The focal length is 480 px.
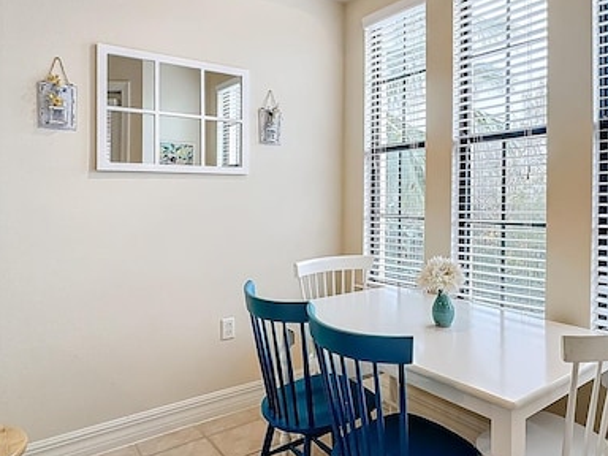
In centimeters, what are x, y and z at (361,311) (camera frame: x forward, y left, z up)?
(224, -28, -38)

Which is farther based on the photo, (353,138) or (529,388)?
(353,138)

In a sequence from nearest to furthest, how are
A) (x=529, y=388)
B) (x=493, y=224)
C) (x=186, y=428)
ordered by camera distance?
(x=529, y=388) < (x=493, y=224) < (x=186, y=428)

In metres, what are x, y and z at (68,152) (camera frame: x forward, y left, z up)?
(2.41, 1.13, 0.38)

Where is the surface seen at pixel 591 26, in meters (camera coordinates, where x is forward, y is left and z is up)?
(1.82, -1.21, 0.85)

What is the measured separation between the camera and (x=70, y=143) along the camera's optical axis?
2.41 m

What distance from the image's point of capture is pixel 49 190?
238 cm

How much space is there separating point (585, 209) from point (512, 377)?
87 cm

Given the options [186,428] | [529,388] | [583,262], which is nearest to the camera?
[529,388]

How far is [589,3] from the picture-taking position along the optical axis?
182 cm

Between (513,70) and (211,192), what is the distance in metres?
1.78

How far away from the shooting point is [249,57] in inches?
114

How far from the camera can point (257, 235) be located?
3.02m

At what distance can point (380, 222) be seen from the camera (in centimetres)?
315

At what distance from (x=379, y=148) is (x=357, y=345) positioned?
1.98 m

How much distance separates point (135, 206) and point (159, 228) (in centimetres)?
17

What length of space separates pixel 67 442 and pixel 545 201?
8.27ft

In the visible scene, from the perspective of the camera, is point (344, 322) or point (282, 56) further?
point (282, 56)

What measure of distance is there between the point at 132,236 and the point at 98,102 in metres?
0.70

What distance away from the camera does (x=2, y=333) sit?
234 centimetres

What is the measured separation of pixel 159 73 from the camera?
2.58 metres

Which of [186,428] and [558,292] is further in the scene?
[186,428]

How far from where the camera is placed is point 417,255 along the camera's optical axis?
2868mm
